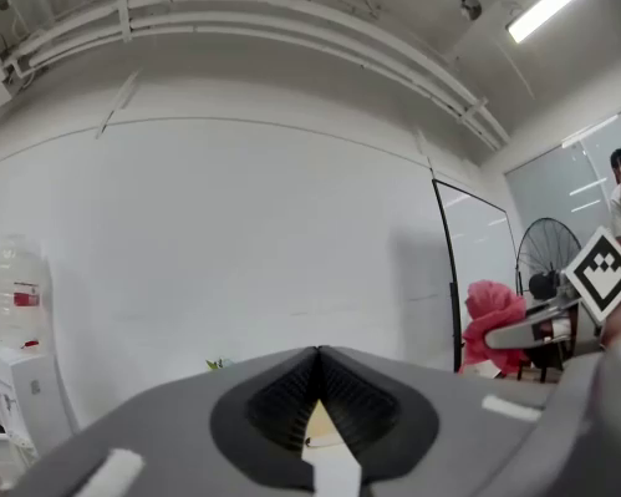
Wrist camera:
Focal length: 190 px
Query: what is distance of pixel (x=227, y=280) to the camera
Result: It's roughly 738 mm from the lens.
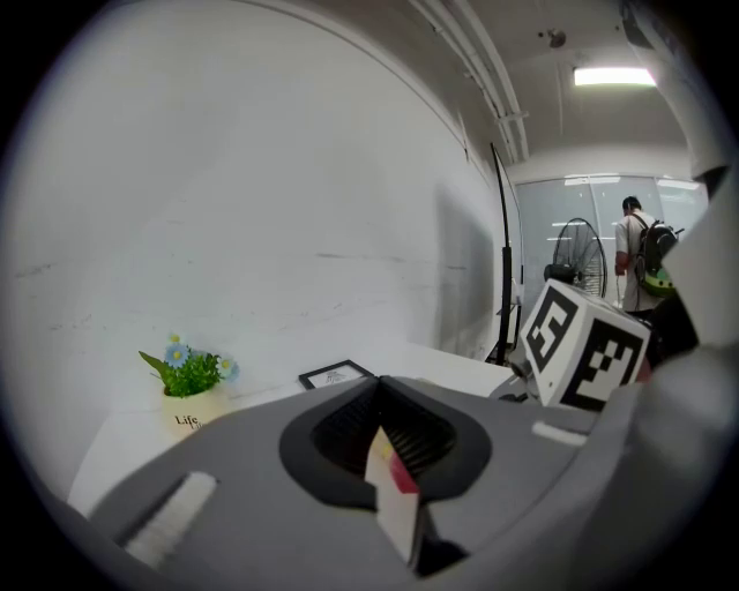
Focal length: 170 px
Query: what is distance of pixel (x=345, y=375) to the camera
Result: It's roughly 404 mm from the lens.
